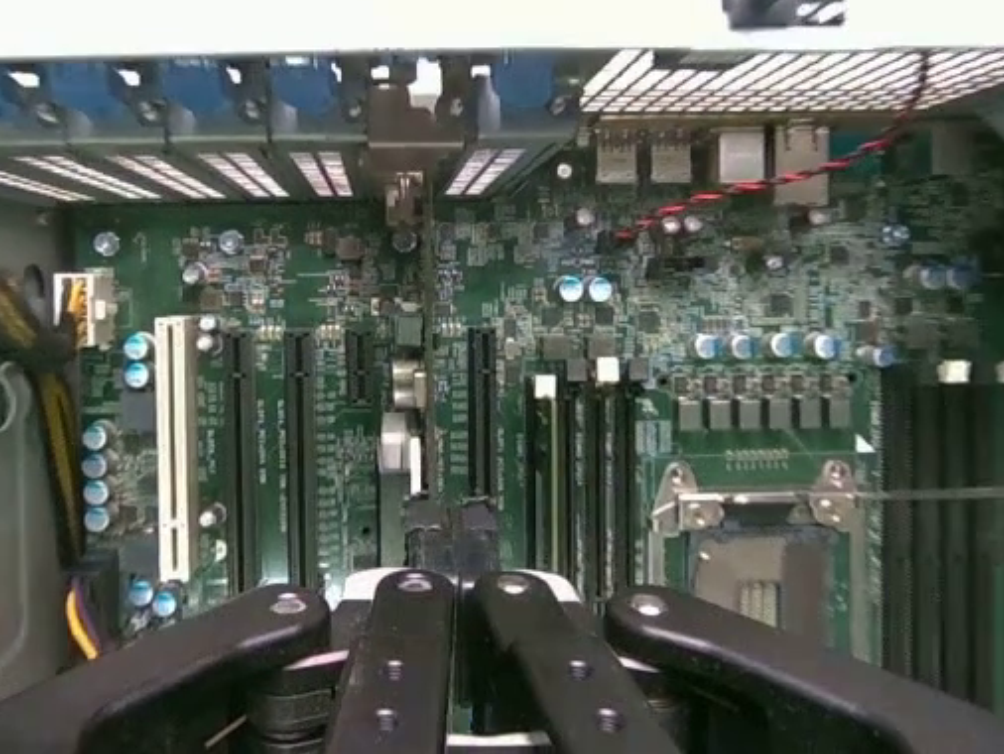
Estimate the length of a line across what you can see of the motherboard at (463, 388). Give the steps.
True size ≈ 27.7 cm
Endpoints: (81, 379), (885, 400)
Apparent size = √((885 − 81)² + (400 − 379)²) = 804 px
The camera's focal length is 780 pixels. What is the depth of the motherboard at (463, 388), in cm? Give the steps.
Depth = focal length × true size / apparent size = 780 × 27.7 / 804 = 26.9 cm
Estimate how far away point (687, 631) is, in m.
0.096
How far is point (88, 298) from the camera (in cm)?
24.1
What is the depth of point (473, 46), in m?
0.116
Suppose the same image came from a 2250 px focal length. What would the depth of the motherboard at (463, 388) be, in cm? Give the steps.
Depth = focal length × true size / apparent size = 2250 × 27.7 / 804 = 77.5 cm
